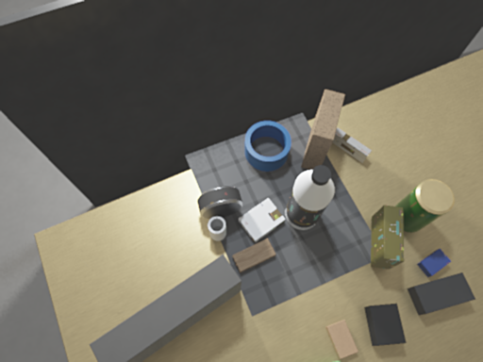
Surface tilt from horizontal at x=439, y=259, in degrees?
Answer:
0 degrees.
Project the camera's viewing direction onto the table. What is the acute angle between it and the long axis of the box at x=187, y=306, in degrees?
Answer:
53 degrees.
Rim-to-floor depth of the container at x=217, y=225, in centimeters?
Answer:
4.8 centimeters.
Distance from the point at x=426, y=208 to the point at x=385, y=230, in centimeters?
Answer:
7.9 centimeters.
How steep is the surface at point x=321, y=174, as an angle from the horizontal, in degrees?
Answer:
0 degrees.
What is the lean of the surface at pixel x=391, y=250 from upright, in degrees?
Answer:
90 degrees.
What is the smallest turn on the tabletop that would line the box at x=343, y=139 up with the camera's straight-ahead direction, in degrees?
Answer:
52 degrees.
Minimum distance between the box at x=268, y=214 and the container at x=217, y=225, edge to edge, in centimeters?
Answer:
3.1 centimeters.
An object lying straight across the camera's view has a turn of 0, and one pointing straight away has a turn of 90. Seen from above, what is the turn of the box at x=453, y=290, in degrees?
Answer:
15 degrees.
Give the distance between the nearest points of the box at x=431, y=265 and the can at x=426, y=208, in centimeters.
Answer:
4.7 centimeters.
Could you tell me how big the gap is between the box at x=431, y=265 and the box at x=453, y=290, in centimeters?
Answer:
0.8 centimeters.
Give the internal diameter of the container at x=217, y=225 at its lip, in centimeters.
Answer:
2.5 centimeters.
